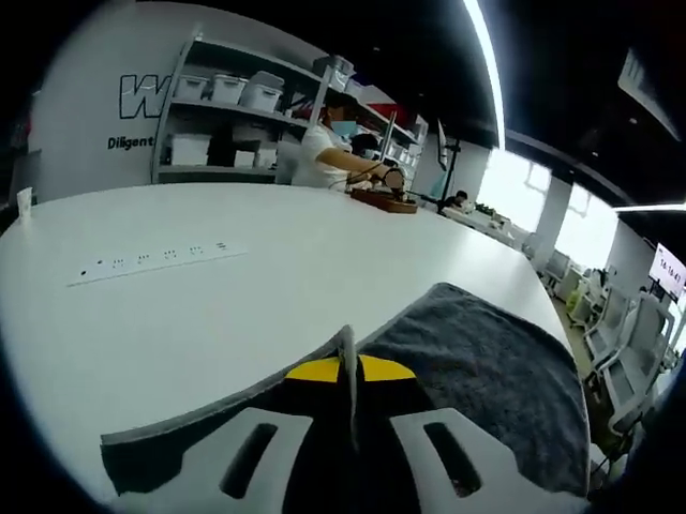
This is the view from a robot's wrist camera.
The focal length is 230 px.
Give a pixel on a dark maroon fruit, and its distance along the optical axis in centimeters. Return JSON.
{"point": null, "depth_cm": null}
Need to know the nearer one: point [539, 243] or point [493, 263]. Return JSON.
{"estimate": "point [493, 263]"}
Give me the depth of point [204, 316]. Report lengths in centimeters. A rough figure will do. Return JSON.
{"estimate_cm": 18}
